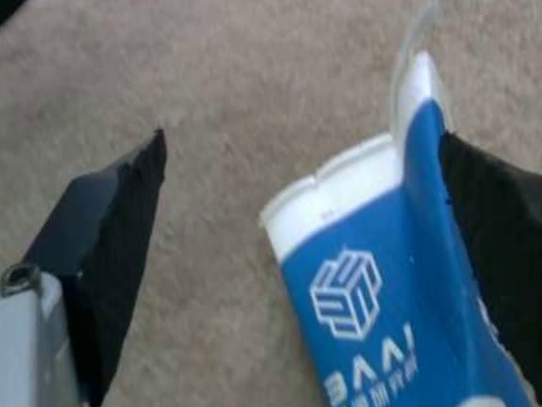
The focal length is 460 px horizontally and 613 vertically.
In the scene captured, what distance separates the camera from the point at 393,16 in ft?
0.925

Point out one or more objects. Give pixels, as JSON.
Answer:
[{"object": "flattened blue-and-white carton", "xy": [388, 321]}]

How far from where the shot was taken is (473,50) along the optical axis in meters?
0.252

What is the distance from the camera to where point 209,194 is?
0.225 metres

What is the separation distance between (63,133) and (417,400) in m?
0.224

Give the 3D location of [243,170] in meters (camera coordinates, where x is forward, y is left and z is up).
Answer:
(0.231, 0.015, 0.013)

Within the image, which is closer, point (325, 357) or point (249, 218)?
point (325, 357)

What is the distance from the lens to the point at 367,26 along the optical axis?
28.1cm

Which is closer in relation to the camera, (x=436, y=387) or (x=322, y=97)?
(x=436, y=387)

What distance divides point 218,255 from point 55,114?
0.148m

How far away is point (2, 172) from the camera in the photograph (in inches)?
10.17

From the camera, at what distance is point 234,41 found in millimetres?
293

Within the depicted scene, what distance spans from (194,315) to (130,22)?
0.204 m

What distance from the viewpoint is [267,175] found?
0.742 ft

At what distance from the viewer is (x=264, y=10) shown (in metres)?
0.307

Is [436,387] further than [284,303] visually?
No

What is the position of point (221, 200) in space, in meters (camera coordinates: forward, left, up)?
(0.222, 0.025, 0.001)

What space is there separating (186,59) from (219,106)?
0.049 metres
